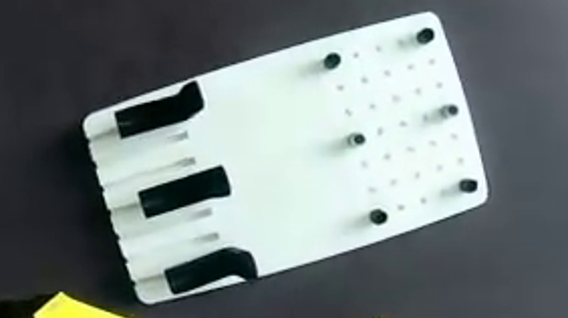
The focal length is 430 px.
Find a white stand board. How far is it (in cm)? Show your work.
Location: (339, 135)
Edges: (258, 59), (318, 258)
Size in pixels = √((318 − 258)² + (258 − 59)²) = 208 px
True size ≈ 15.7 cm
Depth = focal length × true size ÷ size in pixels = 430 × 15.7 ÷ 208 = 32.5 cm
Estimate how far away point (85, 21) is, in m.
0.33
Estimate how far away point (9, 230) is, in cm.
34.8
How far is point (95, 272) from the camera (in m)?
0.34
